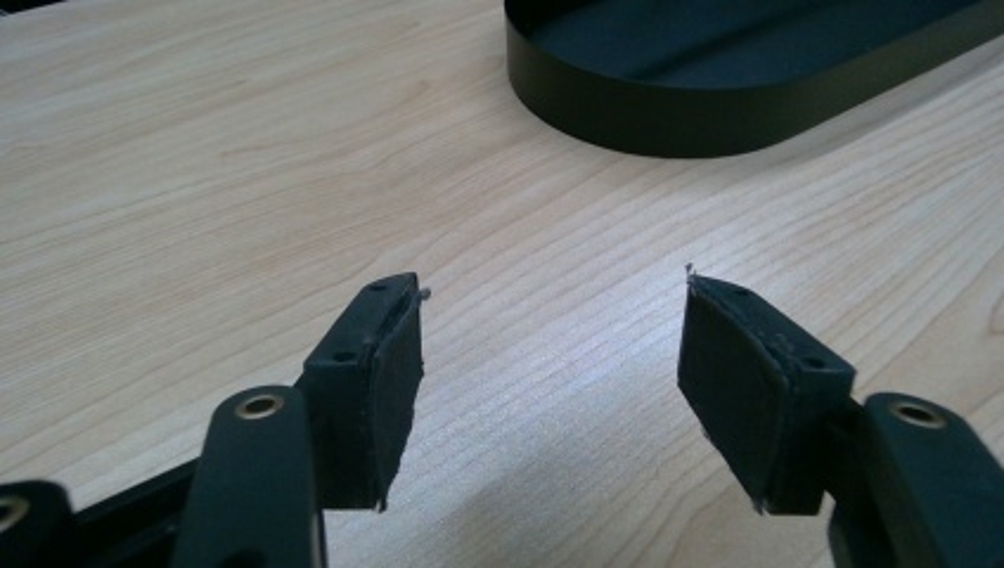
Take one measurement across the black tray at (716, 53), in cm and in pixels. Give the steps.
Physical size ≈ 17.7 cm
Edge pixels: (510, 78), (912, 78)
Size in the image = 912 - 510 = 402 px
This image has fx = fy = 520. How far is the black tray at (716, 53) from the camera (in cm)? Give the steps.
Depth = focal length × physical size / size in the image = 520 × 17.7 / 402 = 22.9 cm
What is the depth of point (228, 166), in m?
0.215
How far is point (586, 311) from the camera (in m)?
0.160
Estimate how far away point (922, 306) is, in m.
0.154
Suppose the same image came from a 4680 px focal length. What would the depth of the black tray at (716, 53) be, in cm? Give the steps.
Depth = focal length × physical size / size in the image = 4680 × 17.7 / 402 = 206.1 cm
